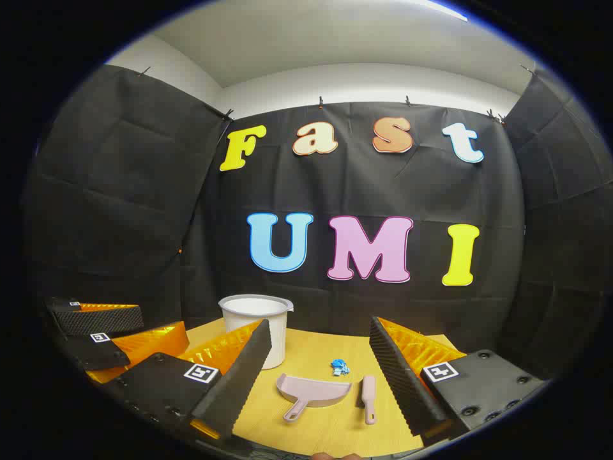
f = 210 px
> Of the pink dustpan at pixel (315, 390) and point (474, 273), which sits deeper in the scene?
point (474, 273)
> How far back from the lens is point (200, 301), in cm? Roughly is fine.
95 centimetres
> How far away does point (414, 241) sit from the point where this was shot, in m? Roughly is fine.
0.78 metres
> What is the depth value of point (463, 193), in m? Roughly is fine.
0.71 metres
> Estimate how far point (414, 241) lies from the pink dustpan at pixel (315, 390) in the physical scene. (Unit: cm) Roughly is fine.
74 centimetres
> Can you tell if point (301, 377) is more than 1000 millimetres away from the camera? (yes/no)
no
